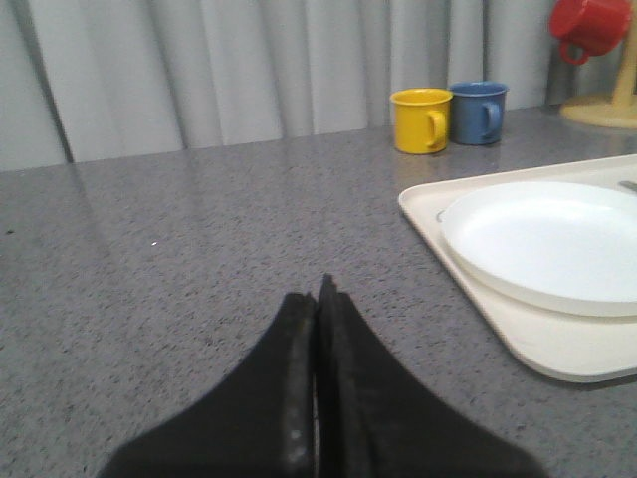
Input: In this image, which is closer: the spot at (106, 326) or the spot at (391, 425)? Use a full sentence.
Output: Comparing the spot at (106, 326) and the spot at (391, 425), the smaller distance from the camera belongs to the spot at (391, 425).
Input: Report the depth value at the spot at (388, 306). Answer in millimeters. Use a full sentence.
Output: The spot at (388, 306) has a depth from the camera of 348 mm.
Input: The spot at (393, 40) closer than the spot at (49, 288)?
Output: No
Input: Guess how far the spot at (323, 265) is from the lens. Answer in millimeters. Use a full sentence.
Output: The spot at (323, 265) has a depth from the camera of 402 mm.
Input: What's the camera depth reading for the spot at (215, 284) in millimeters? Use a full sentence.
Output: The camera is separated from the spot at (215, 284) by 389 mm.
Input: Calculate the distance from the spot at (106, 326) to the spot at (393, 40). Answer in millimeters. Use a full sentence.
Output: Between the spot at (106, 326) and the spot at (393, 40), the distance is 542 mm.
